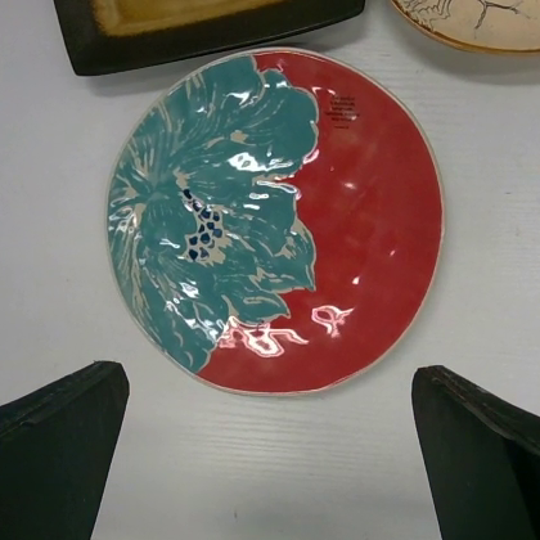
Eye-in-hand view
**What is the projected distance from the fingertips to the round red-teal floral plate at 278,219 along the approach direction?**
Approximately 0.173 metres.

